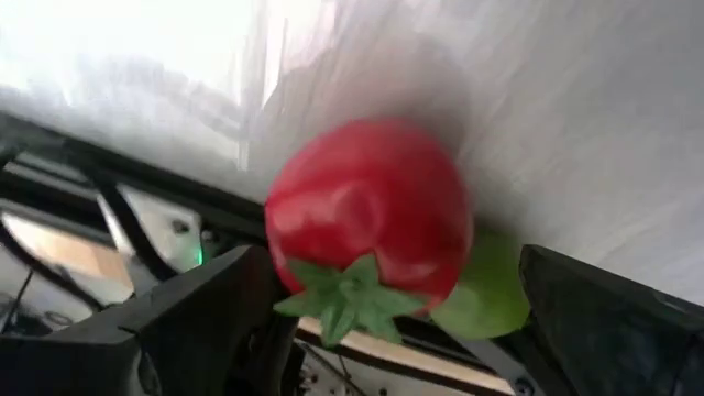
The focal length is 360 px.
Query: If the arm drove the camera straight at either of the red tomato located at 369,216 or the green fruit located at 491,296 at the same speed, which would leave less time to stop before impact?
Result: the red tomato
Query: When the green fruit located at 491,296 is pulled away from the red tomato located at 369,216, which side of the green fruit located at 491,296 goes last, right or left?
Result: left
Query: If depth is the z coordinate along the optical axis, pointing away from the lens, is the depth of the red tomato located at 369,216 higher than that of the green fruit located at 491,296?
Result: no
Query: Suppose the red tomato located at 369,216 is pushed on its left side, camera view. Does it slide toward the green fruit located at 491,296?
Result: yes
